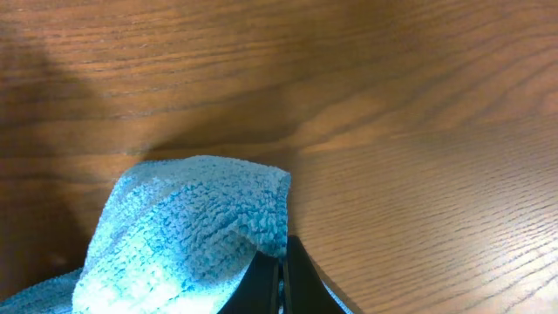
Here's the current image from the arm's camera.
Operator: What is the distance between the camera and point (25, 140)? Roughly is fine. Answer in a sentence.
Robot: Point (25, 140) has a depth from the camera of 194 millimeters.
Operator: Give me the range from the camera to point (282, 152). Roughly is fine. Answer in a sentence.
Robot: Seen from the camera, point (282, 152) lies at a depth of 218 millimeters.
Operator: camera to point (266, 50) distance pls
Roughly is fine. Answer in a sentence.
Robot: The depth of point (266, 50) is 215 millimeters.
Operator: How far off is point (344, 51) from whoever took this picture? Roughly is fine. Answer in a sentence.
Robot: The distance between the lens and point (344, 51) is 223 millimeters.
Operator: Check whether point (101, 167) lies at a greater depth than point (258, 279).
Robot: yes
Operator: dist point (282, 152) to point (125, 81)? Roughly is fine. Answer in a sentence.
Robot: Measured point to point, point (282, 152) and point (125, 81) are 125 millimeters apart.
